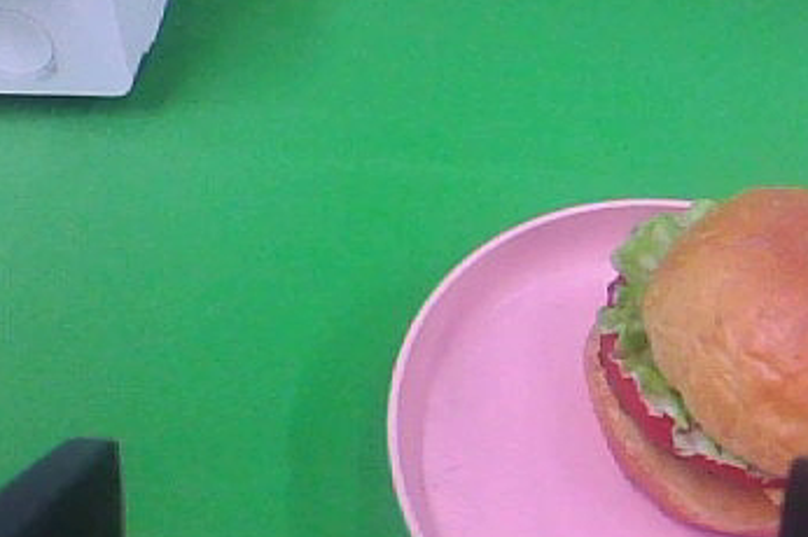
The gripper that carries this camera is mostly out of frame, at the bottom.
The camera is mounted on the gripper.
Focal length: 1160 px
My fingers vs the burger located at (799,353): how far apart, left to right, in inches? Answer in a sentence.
To line the gripper up with the burger located at (799,353), it needs to move 3.9 in to the right.

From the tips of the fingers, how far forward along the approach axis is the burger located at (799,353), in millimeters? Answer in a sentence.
Only counting the approach direction, the burger located at (799,353) is forward of the fingertip plane by 190 mm.

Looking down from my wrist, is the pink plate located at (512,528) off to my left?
no

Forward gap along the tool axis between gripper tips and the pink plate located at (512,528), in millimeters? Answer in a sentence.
Measured along the approach axis, the fingertips are short of the pink plate located at (512,528) by 217 mm.

